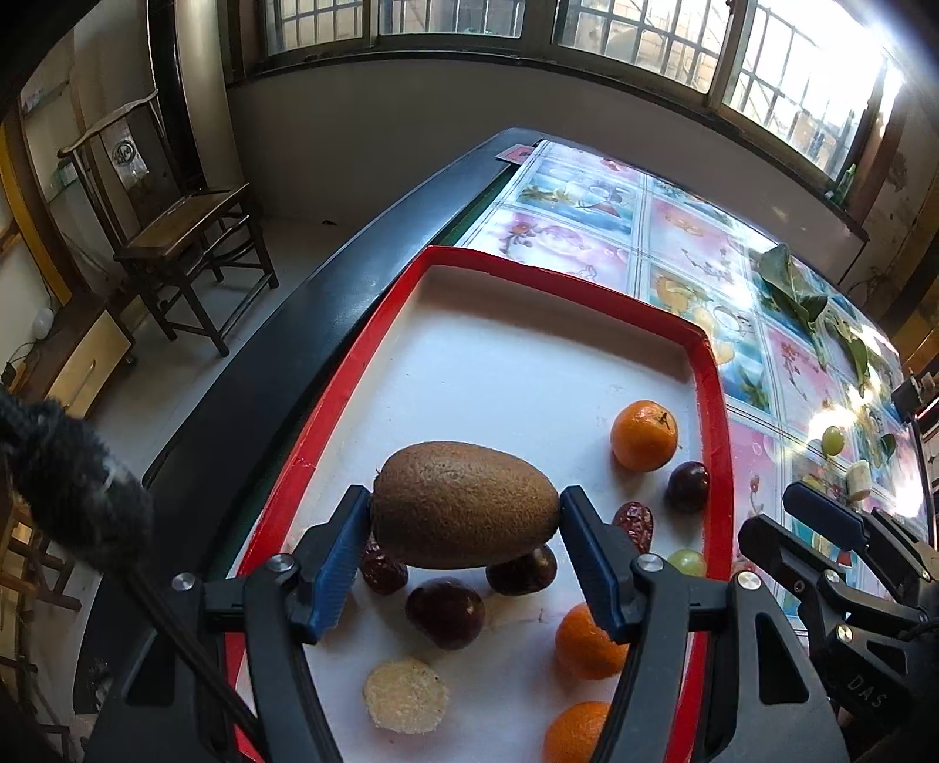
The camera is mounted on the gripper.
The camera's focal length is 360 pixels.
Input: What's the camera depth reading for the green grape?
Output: 130 mm
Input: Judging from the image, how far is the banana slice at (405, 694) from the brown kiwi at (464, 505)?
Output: 80 mm
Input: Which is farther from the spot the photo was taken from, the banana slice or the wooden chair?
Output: the wooden chair
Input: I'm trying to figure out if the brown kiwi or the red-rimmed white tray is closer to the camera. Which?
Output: the brown kiwi
